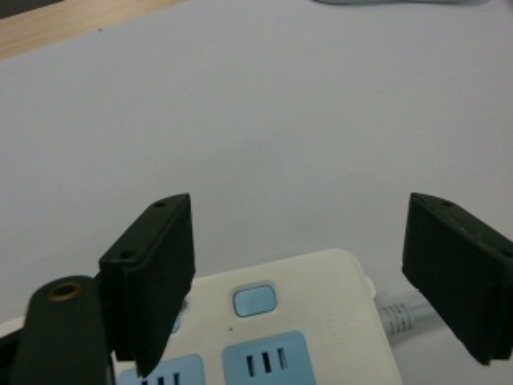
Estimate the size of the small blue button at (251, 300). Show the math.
Real size ≈ 1.8 cm
Endpoints: (235, 305), (275, 295)
Size in pixels = √((275 - 235)² + (305 - 295)²) = 41 px
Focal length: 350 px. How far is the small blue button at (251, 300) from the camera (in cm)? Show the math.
Distance from the camera = focal length · real size / size in pixels = 350 · 1.8 / 41 = 15.4 cm
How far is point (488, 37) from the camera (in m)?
0.28
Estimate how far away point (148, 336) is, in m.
0.07
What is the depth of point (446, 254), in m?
0.08
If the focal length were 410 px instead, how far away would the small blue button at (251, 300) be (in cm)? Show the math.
Distance from the camera = focal length · real size / size in pixels = 410 · 1.8 / 41 = 18.0 cm
